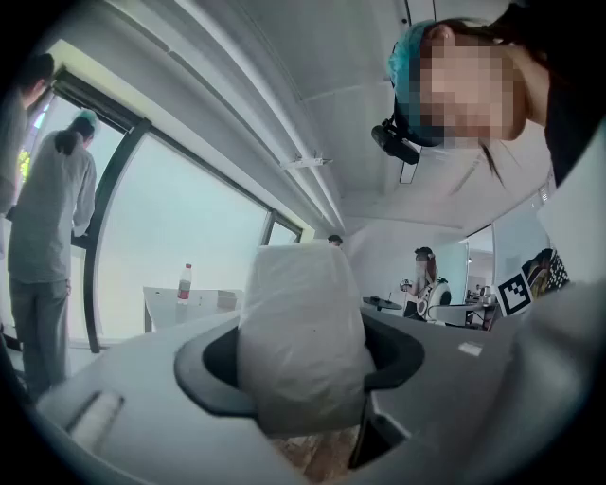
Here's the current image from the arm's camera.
Operator: How much farther away does the spot at (336, 204) sit than the white packet at (301, 304)? Answer in a sentence.
Robot: Depth difference is 2.00 m.
Operator: i need the depth for the spot at (322, 170)
Answer in a sentence.
Robot: The spot at (322, 170) sits about 1.31 m away.
Operator: Determine whether the spot at (301, 296) or the spot at (404, 302) is closer to the camera. Answer in a sentence.
Robot: I'd say the spot at (301, 296).
Operator: Depth to the spot at (371, 125), please. Answer in a sentence.
Robot: The depth is 1.67 m.
Operator: Which has the lower depth value, the spot at (290, 156) or the spot at (334, 166)? Tell me briefly.
Robot: The spot at (290, 156), by the look of it.
Operator: Report the point-to-point distance between the white packet at (301, 304) and the spot at (336, 204). Tell me briefly.
Robot: Approximately 2.14 m.
Operator: Estimate the real-world distance between the spot at (290, 156) and the spot at (404, 302). Answer in a sentence.
Robot: I'd say 3.24 m.
